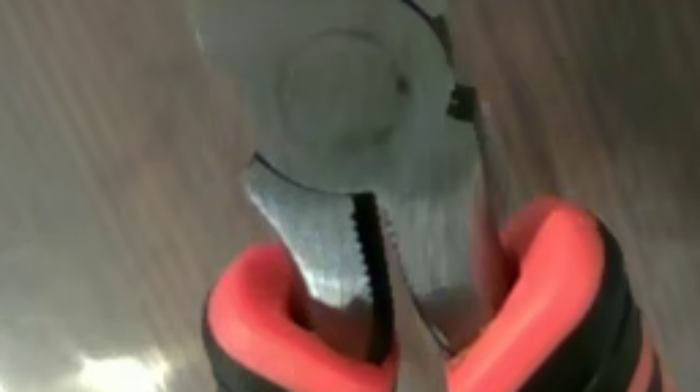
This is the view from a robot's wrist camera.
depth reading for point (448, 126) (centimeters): 7
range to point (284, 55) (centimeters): 7
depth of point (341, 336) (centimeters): 8
